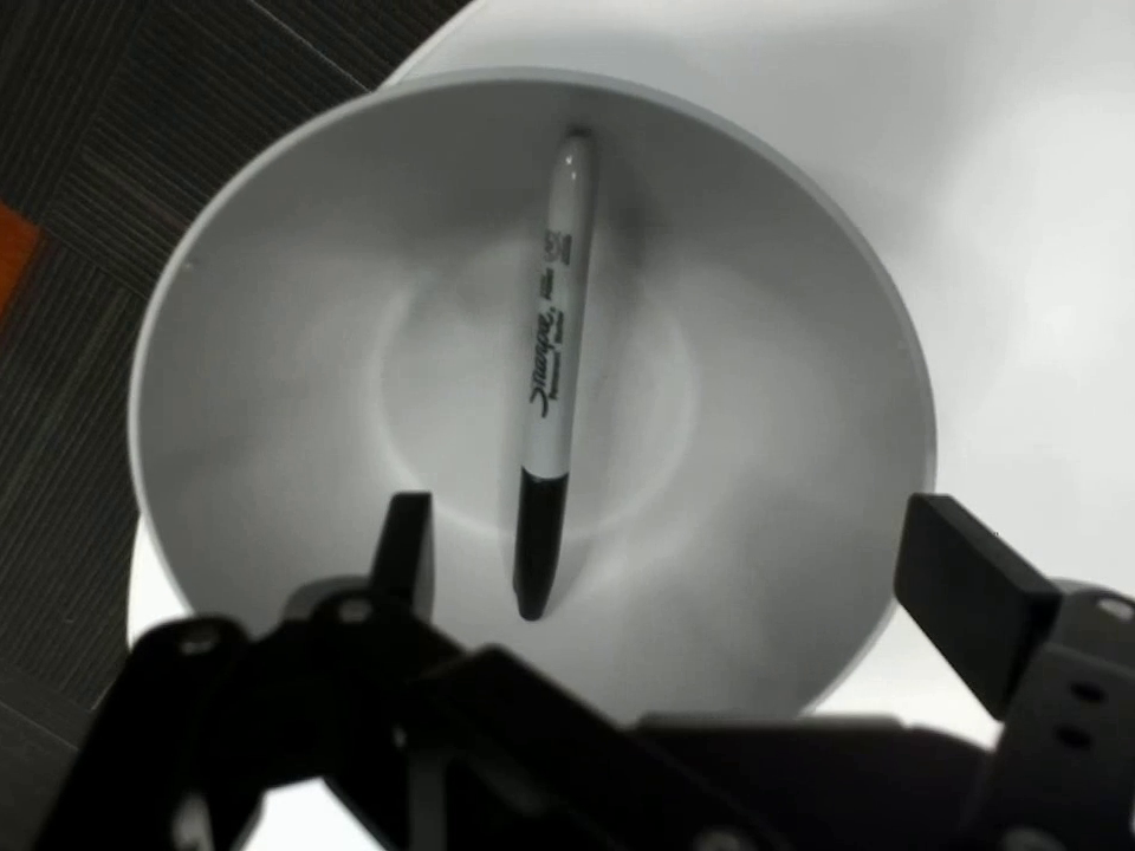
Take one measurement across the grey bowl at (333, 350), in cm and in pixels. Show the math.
Actual span ≈ 16.1 cm
Edges: (157, 292), (932, 473)
Apparent span = √((932 − 157)² + (473 − 292)²) = 796 px
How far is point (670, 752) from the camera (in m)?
0.09
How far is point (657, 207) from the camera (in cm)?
21.1
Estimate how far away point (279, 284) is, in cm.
20.3
